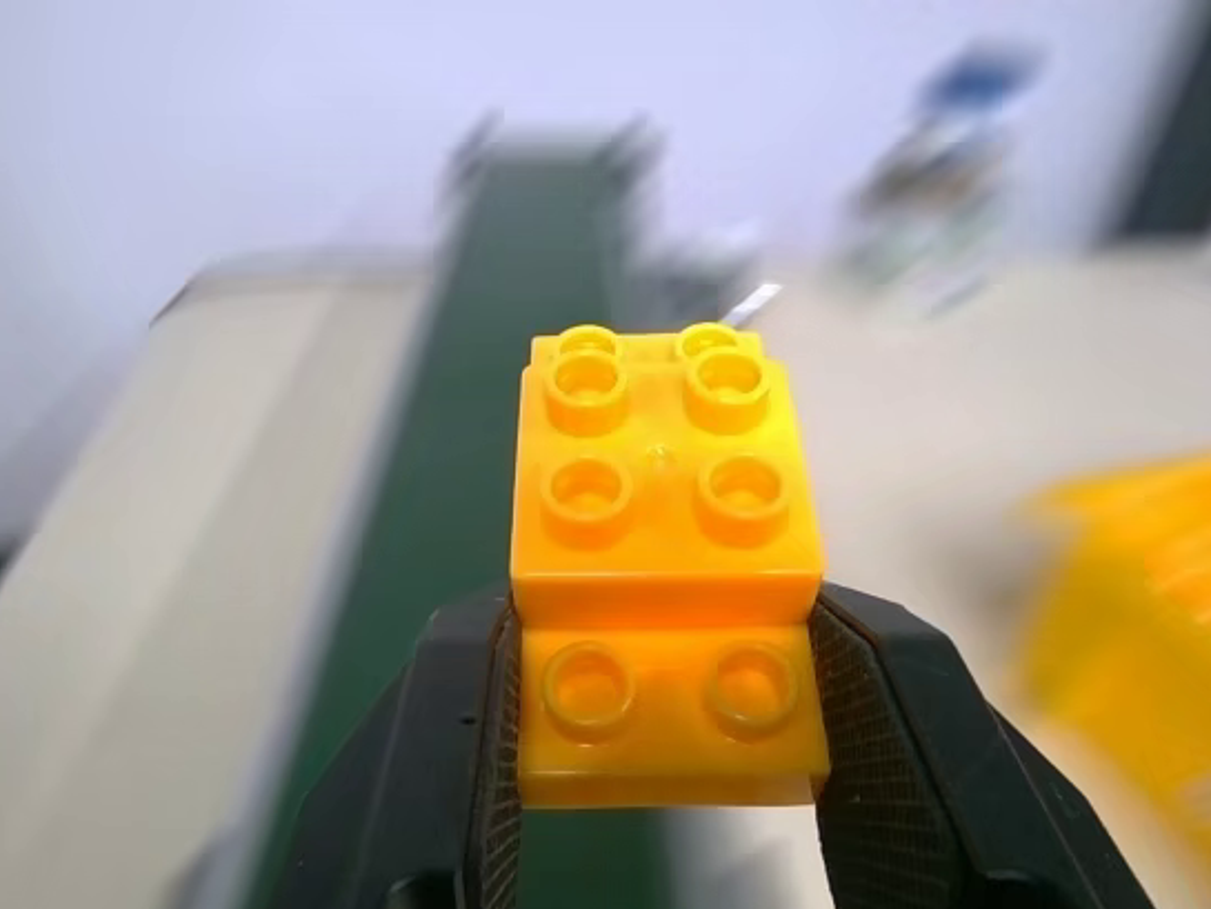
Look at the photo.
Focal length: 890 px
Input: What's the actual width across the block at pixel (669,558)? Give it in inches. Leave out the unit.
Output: 1.3
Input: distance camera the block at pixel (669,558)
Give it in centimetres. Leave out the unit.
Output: 9.2
